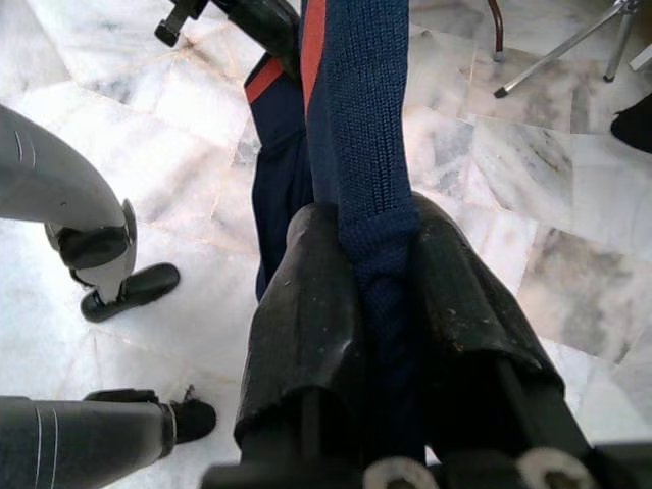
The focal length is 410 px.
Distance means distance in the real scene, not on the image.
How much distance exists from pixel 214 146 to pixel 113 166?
231mm

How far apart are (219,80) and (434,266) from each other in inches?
44.71

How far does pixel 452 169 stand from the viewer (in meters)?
1.079

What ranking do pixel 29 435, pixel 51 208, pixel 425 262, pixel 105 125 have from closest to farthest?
pixel 425 262, pixel 29 435, pixel 51 208, pixel 105 125

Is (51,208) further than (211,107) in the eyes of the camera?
No

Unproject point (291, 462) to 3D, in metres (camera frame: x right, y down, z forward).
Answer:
(-0.006, 0.037, 0.069)

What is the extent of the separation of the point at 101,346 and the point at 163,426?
1.430 ft

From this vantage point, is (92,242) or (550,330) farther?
(550,330)

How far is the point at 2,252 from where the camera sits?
0.835 meters

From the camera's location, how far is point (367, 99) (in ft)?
0.232

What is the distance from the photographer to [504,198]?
1.075 meters

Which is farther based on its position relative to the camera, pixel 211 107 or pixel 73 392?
pixel 211 107

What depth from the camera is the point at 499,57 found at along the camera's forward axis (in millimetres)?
1276

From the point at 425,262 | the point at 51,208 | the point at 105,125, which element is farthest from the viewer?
the point at 105,125

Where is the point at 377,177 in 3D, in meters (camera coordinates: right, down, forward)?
(0.009, -0.011, 0.069)

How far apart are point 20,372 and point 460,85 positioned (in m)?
1.266

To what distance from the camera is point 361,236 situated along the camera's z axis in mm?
67

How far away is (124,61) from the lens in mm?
1031

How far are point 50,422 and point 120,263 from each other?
0.274 meters

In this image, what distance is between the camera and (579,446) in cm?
7.2

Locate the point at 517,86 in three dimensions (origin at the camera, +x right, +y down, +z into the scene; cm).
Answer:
(58.1, -48.0, 124.0)

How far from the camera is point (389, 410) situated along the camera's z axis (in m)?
0.065

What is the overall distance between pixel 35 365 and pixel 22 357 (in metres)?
0.029
